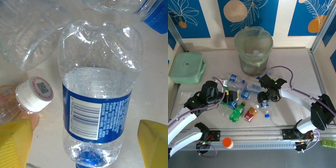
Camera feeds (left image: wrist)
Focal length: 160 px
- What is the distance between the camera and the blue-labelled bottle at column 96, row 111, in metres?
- 0.114 m
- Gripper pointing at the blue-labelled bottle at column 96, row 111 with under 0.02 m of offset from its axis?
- Yes
